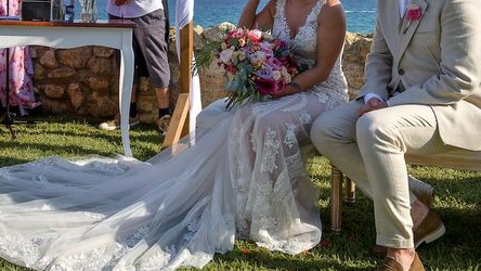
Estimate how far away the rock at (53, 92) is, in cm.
642.6
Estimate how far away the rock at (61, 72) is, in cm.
644.9
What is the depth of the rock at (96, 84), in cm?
628.1
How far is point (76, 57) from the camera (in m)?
6.395
